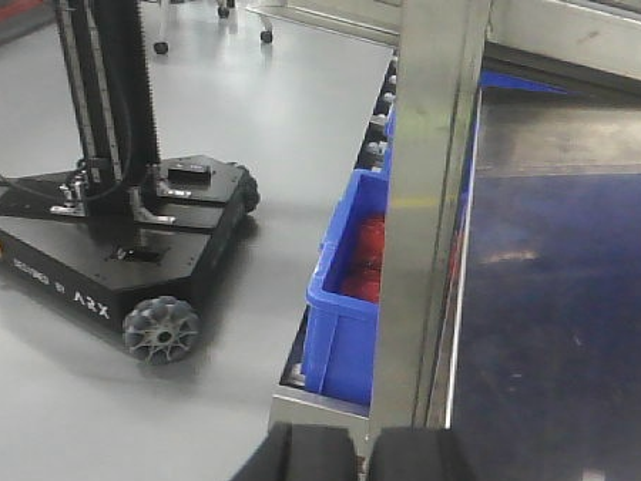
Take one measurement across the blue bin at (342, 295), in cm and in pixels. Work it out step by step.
Actual size ≈ 27.8 cm
Edges: (334, 398), (352, 174)
Size in the image = √((352 - 334)² + (398 - 174)²) = 225 px
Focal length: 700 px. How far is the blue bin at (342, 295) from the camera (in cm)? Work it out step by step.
Depth = focal length · actual size / size in the image = 700 · 27.8 / 225 = 86.5 cm
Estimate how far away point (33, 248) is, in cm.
171.0
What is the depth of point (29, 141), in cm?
259.1
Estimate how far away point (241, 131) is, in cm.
282.1
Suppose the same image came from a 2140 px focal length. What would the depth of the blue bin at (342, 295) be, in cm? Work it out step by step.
Depth = focal length · actual size / size in the image = 2140 · 27.8 / 225 = 264.4 cm
